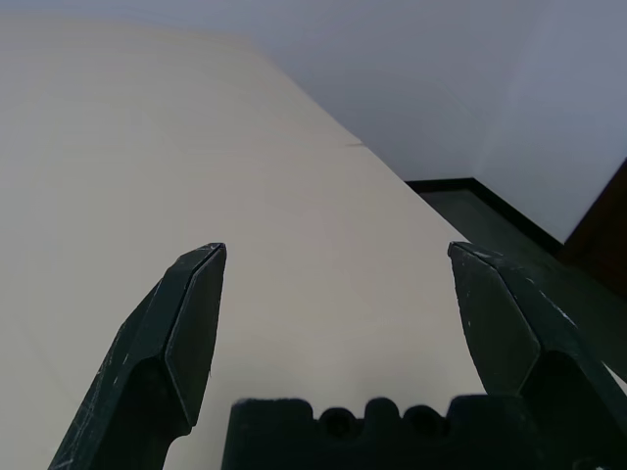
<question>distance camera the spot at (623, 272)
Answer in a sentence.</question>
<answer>The depth is 5.2 feet.</answer>
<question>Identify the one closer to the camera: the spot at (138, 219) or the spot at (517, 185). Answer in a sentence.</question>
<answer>I'd say the spot at (138, 219).</answer>
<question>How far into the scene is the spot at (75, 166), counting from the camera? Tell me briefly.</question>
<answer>Close to 1.1 feet.</answer>
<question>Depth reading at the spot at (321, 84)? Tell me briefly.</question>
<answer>4.3 feet from the camera.</answer>
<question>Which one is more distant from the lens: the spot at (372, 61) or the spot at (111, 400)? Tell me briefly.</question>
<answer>The spot at (372, 61).</answer>
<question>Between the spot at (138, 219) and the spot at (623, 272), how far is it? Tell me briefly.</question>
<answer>Just about 6.4 feet.</answer>
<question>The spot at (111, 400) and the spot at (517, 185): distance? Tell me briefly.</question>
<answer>approx 6.8 feet</answer>
